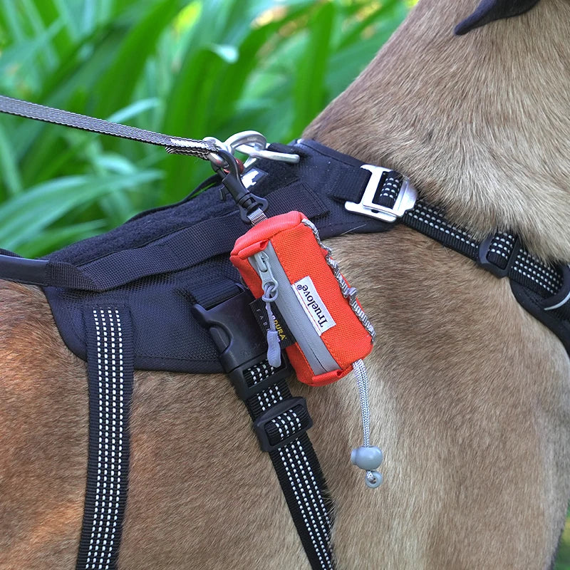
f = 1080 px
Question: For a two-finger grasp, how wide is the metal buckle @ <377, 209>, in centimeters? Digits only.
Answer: 3.1

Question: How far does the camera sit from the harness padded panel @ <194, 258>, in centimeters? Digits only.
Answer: 58.9

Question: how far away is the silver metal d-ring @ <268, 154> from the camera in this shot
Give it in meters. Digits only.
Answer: 0.625

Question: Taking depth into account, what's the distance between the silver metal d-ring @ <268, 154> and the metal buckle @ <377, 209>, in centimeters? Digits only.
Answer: 7.1

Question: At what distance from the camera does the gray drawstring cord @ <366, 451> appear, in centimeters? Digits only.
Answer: 57.3

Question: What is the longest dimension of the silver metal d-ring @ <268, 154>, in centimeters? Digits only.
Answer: 3.7

